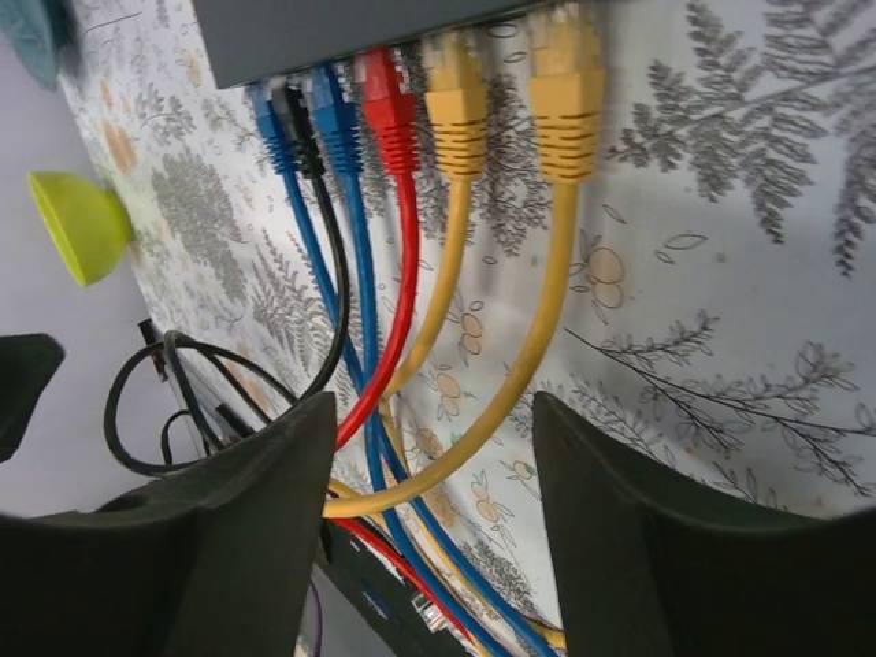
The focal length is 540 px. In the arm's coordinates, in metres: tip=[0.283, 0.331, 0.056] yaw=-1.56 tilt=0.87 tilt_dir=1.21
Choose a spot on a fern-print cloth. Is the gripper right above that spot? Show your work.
Fern-print cloth: at (713, 342)
Where the gripper would land: (526, 349)
Offset right in the picture: about 0.052 m
Offset up in the picture: about 0.028 m
Picture right, in the arm's axes = (cos(yaw), sin(yaw)) = (cos(-1.56), sin(-1.56)) = (0.011, -1.000)
Picture up, in the arm's axes = (-sin(yaw), cos(yaw)) = (1.000, 0.011)
Move = offset right * picture right + offset up * picture up = 0.052 * (0.011, -1.000) + 0.028 * (1.000, 0.011) = (0.029, -0.052) m
New position = tip + move = (0.283, 0.331) + (0.029, -0.052) = (0.312, 0.279) m
Distance to move = sqrt(0.029^2 + (-0.052)^2) = 0.060 m
Lined up (within 0.02 m)? 0.060 >= 0.02, so no
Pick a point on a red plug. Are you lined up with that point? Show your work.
Red plug: at (390, 110)
Where the gripper would land: (526, 349)
Offset right in the picture: about -0.038 m
Offset up in the picture: about 0.068 m
Picture right, in the arm's axes = (cos(yaw), sin(yaw)) = (cos(-1.56), sin(-1.56)) = (0.011, -1.000)
Picture up, in the arm's axes = (-sin(yaw), cos(yaw)) = (1.000, 0.011)
Move = offset right * picture right + offset up * picture up = -0.038 * (0.011, -1.000) + 0.068 * (1.000, 0.011) = (0.068, 0.039) m
New position = tip + move = (0.283, 0.331) + (0.068, 0.039) = (0.351, 0.370) m
Distance to move = sqrt(0.068^2 + 0.039^2) = 0.078 m
Lined up (within 0.02 m)? 0.078 >= 0.02, so no
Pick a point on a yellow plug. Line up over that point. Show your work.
Yellow plug: at (567, 82)
Where the gripper would land: (526, 349)
Offset right in the picture: about 0.017 m
Offset up in the picture: about 0.082 m
Picture right, in the arm's axes = (cos(yaw), sin(yaw)) = (cos(-1.56), sin(-1.56)) = (0.011, -1.000)
Picture up, in the arm's axes = (-sin(yaw), cos(yaw)) = (1.000, 0.011)
Move = offset right * picture right + offset up * picture up = 0.017 * (0.011, -1.000) + 0.082 * (1.000, 0.011) = (0.082, -0.016) m
New position = tip + move = (0.283, 0.331) + (0.082, -0.016) = (0.365, 0.315) m
Distance to move = sqrt(0.082^2 + (-0.016)^2) = 0.084 m
Lined up before the move (within 0.02 m)? 0.084 >= 0.02, so no
